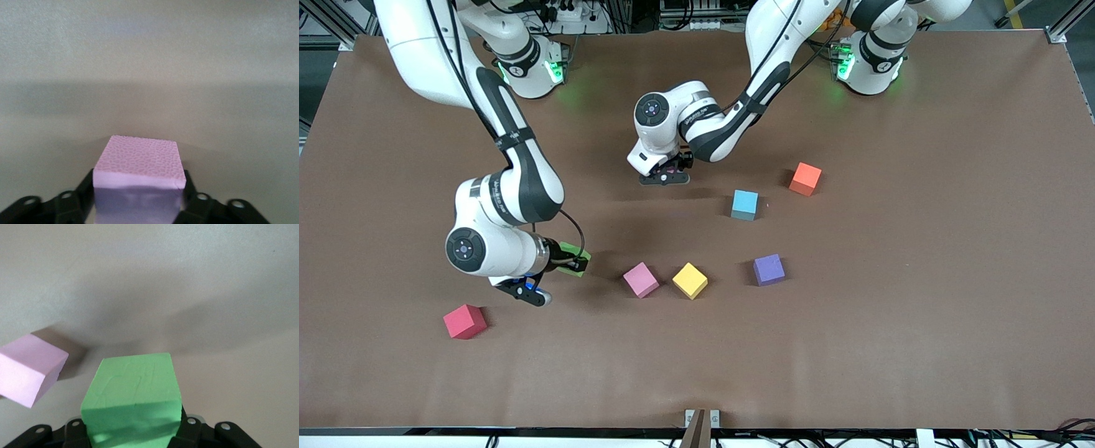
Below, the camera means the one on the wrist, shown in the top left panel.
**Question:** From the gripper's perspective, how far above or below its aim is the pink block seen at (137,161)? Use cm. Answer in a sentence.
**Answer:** According to the wrist camera, the pink block seen at (137,161) sits relative to the claw's center line at 3.1 centimeters up.

